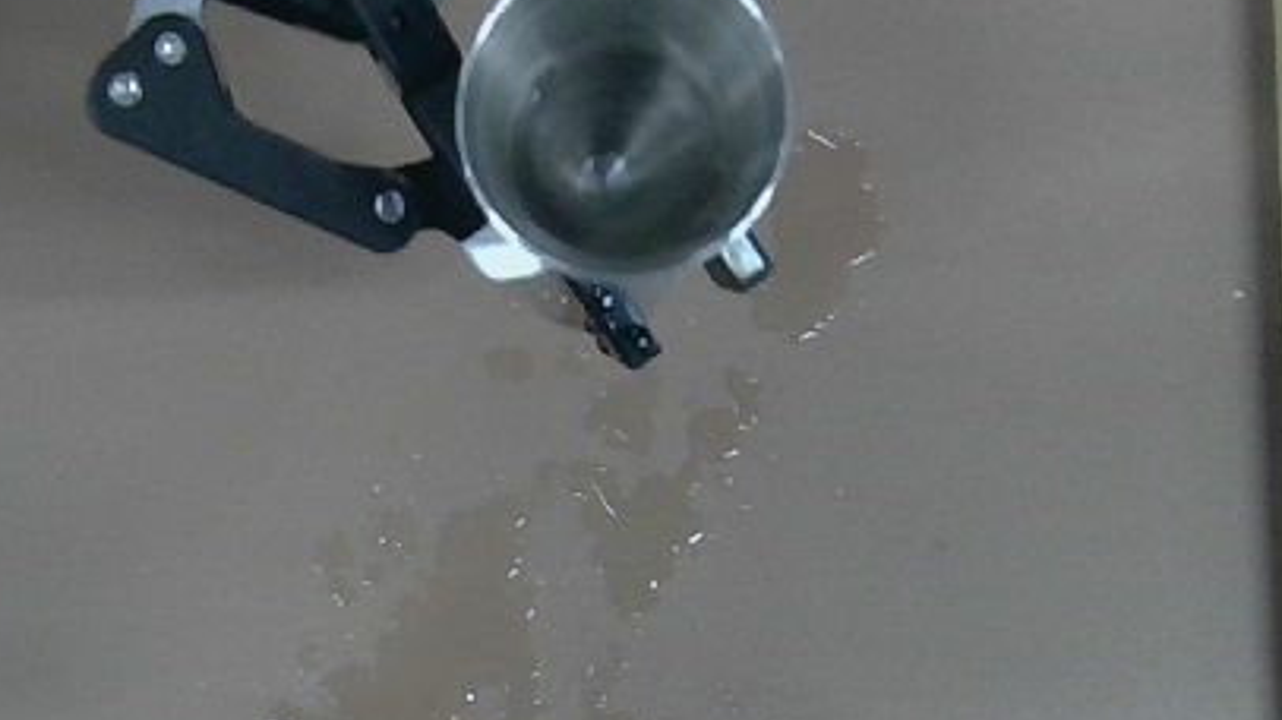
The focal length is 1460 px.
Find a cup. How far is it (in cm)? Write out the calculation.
Pixel: (620, 96)
Endpoints: (459, 115), (787, 115)
Span in pixels = 787 − 459 = 328 px
Real span ≈ 4.8 cm
Distance = focal length × real span / span in pixels = 1460 × 4.8 / 328 = 21.4 cm
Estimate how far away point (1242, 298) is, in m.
0.421
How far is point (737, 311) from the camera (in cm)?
42.3
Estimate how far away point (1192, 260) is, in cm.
42.2
